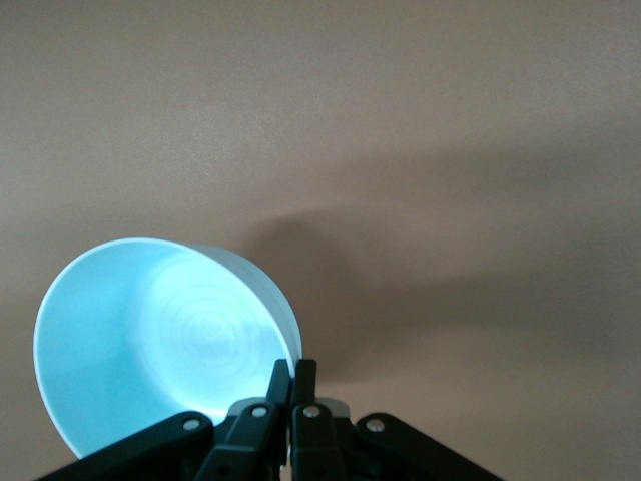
What is the depth value of the spot at (188, 360)? A rough figure will do. Tell me briefly.
Answer: About 198 millimetres from the camera.
Of the spot at (145, 250) and the spot at (392, 135), which lies nearer to the camera? Answer in a sentence.
Answer: It looks like the spot at (145, 250) is nearer.
What's the depth to the spot at (514, 455)? A rough figure will do. Tell me briefly.
Answer: 262 millimetres from the camera.
What's the depth of the spot at (601, 317) in this frame? A rough figure will do. Answer in a sentence.
Answer: The depth is 233 millimetres.
Which of the spot at (466, 250) and the spot at (5, 344) is at the front, depth-wise? Answer in a sentence.
Answer: It looks like the spot at (466, 250) is nearer.
how far away is the spot at (392, 135) from the spot at (145, 250)
A rough figure will do. Tell me briefly.
Answer: Around 147 millimetres.
distance the spot at (601, 317) and the spot at (5, 344)
A rough figure will do. Answer in a sentence.
Answer: I get 422 millimetres.
